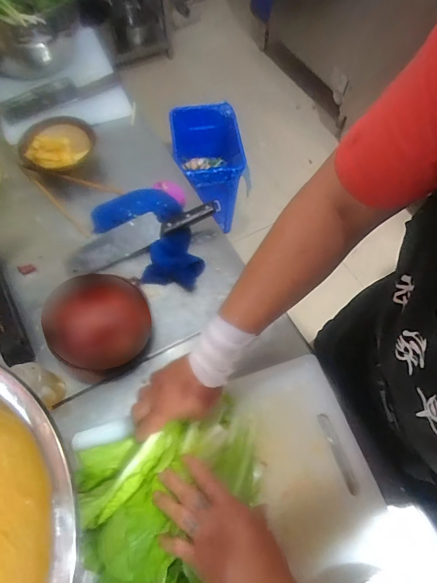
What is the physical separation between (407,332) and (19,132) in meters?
0.91

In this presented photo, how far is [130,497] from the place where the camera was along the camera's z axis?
0.45m

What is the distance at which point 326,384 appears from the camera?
0.57 metres

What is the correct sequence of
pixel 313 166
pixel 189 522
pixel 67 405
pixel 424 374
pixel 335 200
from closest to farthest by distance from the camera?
pixel 424 374 < pixel 335 200 < pixel 189 522 < pixel 67 405 < pixel 313 166

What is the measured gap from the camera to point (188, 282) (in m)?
0.68

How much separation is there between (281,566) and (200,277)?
44.5cm

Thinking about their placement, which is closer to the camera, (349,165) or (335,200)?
(349,165)

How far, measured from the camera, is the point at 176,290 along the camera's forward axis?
2.198 feet

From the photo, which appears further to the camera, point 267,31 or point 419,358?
point 267,31

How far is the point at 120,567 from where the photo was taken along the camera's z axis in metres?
0.42

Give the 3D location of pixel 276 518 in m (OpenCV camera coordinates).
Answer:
(0.078, 0.304, 0.486)

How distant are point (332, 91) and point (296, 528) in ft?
6.55

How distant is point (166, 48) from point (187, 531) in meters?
2.39

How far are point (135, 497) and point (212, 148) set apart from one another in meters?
1.34

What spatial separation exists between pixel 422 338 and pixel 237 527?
0.29 meters

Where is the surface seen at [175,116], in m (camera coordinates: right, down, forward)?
(-0.166, -0.677, 1.396)

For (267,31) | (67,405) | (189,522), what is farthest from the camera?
(267,31)

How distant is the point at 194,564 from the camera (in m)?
0.40

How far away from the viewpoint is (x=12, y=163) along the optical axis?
82.2cm

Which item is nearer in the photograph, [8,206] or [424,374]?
[424,374]

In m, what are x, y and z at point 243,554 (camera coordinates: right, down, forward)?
(0.026, 0.277, 0.381)

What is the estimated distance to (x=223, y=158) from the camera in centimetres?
149.5

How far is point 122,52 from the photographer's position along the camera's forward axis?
1.82 meters
